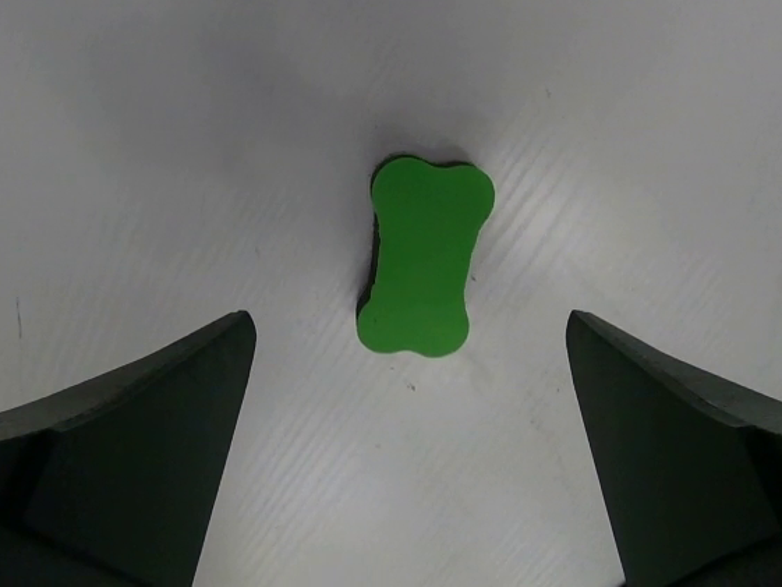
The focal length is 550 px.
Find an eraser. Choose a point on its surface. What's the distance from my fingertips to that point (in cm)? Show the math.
Where the fingertips would meet: at (408, 324), depth ~ 14.9 cm
Eraser: at (425, 257), depth ~ 19.8 cm
Forward = object depth - fingertip depth = 19.8 - 14.9 = 4.9 cm
Right of the fingertips ~ 0.6 cm
Down from the fingertips ~ -1.9 cm
Straight-line distance = sqrt(forward**2 + right**2 + down**2) = sqrt(4.9**2 + 0.6**2 + (-1.9)**2) = 5.3 cm
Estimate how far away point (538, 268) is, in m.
0.217
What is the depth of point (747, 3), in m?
0.188
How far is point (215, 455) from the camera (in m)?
0.122
